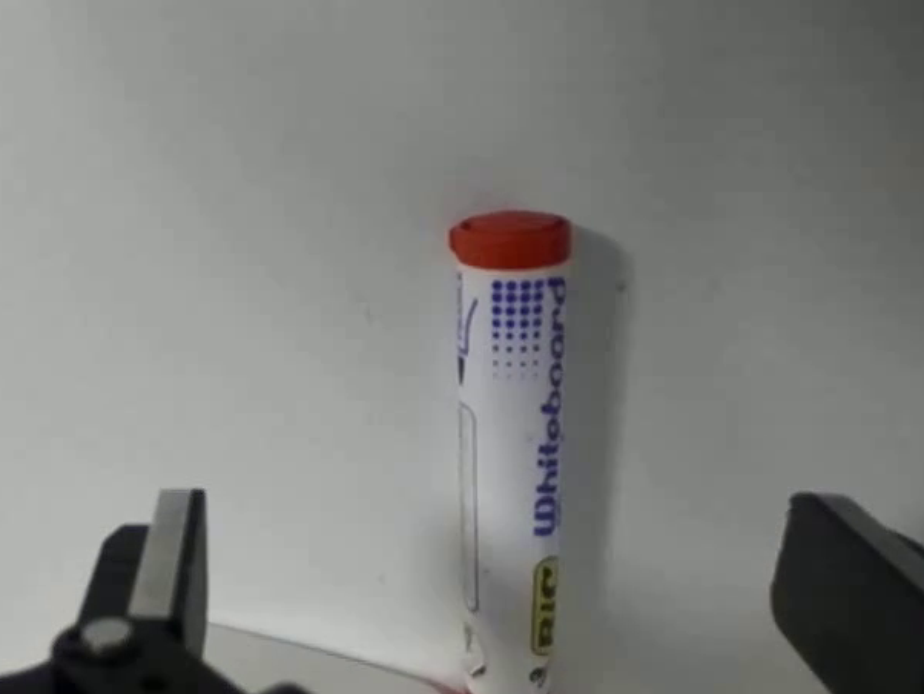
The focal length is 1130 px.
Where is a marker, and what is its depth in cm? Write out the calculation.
Position in the image: (511, 244)
Opposite edges: (461, 482), (561, 482)
Size in the image = 561 - 461 = 100 px
Actual size ~ 1.9 cm
Distance from the camera = focal length * actual size / size in the image = 1130 * 1.9 / 100 = 21.5 cm
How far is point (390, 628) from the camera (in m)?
0.242
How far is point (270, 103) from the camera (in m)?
0.199
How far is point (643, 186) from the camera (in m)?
0.209
